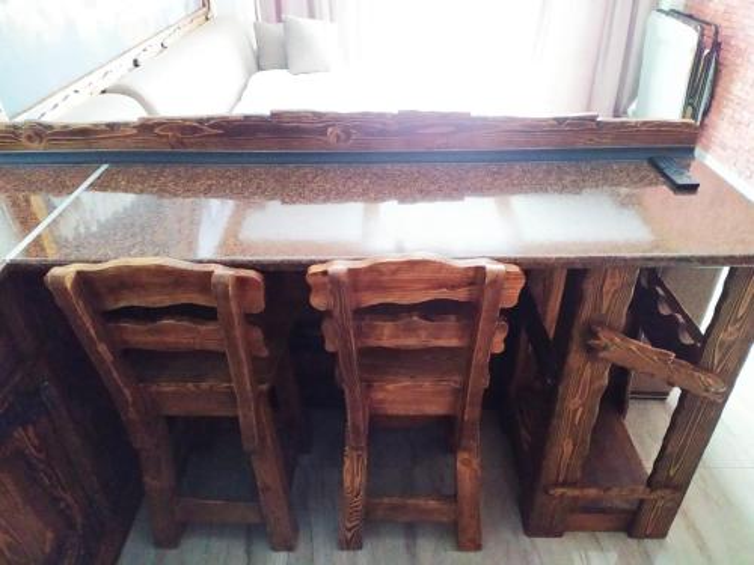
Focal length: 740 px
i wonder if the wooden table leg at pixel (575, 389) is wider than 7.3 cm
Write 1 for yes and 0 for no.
1
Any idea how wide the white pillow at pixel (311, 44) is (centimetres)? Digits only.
42
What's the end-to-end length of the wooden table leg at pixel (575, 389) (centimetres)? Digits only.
75
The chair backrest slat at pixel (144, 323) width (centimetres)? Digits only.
41
